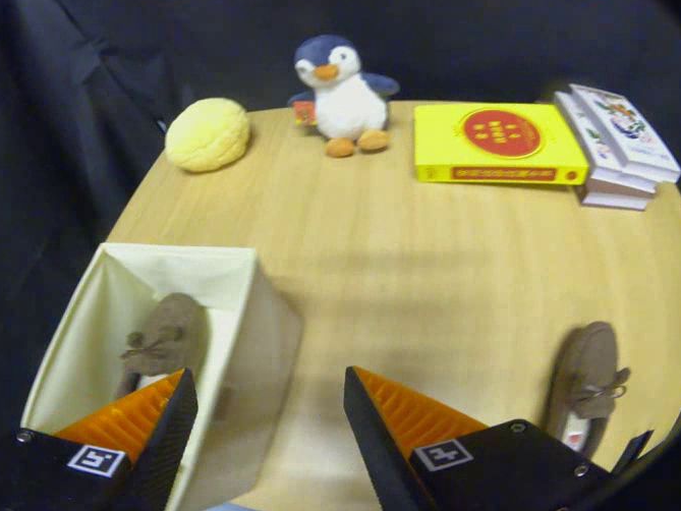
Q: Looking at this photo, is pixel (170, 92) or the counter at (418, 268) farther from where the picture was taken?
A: pixel (170, 92)
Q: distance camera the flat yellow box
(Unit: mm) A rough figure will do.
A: roughly 428 millimeters
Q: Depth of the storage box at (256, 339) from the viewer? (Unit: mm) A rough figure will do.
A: roughly 246 millimeters
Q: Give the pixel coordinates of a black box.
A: not in this picture
